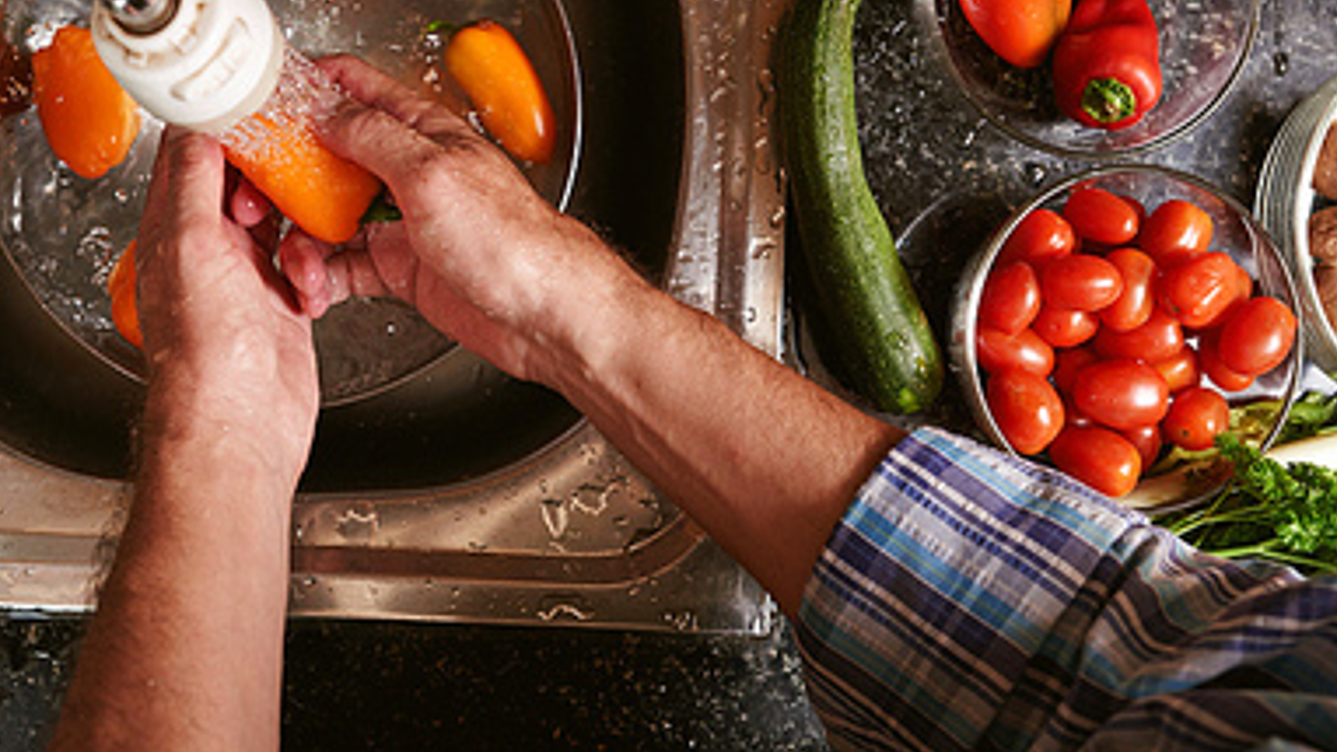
Prompt: Using depth, how far is the bowl of cherry tomatoes at pixel (1128,334) from the green zucchini at pixel (838,180)?
[1] 14.5 centimeters [2] 26.8 centimeters
Response: 1

Prompt: Does point (491,211) appear closer to the camera than the green zucchini in this picture?
[1] Yes [2] No
Response: 1

Prompt: Could you estimate how far the bowl of cherry tomatoes at pixel (1128,334) is from the camera?
[1] 31.8 centimeters [2] 60.9 centimeters
Response: 2

Prompt: Can you estimate how far point (1100,386) is from point (491,211)?
[1] 28.1 centimeters [2] 50.5 centimeters
Response: 1

Prompt: Find the distance between point (957,589) and the camera.
[1] 33.1 centimeters [2] 16.6 centimeters [3] 23.4 centimeters [4] 46.7 centimeters
Response: 4

